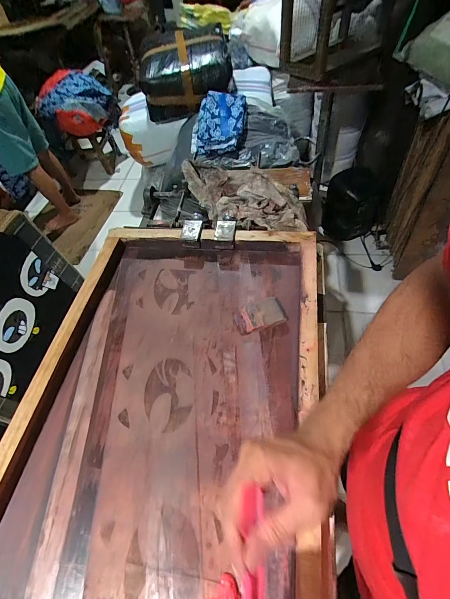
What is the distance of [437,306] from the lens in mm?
330

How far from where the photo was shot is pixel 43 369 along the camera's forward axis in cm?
65.0

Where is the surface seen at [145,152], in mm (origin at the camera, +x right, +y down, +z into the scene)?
(-535, -990, 2033)

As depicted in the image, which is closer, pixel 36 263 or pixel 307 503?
pixel 307 503

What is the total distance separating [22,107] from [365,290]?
222.1 centimetres

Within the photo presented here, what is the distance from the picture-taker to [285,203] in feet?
2.929

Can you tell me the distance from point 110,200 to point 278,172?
1511mm

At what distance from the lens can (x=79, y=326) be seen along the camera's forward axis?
70.5 centimetres

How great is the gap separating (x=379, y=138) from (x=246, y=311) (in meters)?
1.161

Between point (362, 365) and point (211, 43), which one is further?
point (211, 43)

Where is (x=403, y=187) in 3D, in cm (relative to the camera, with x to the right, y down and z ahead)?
(90.7, -57.3, 154.2)

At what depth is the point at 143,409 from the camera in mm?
613

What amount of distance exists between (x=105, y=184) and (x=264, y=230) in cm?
213.5

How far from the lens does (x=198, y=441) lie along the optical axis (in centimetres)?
57.3

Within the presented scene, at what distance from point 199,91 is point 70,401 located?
5.688ft

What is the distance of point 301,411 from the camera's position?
550 millimetres

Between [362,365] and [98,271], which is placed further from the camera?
[98,271]

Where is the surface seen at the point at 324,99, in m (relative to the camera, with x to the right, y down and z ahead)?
(0.470, -0.943, 1.426)

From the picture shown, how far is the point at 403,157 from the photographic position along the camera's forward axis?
4.660ft

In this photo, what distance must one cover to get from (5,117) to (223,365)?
6.262 ft

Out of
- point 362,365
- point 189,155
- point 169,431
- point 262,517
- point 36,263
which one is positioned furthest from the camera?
point 189,155

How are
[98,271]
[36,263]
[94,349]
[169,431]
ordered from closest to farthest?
[169,431] < [94,349] < [98,271] < [36,263]

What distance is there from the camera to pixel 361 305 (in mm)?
1580
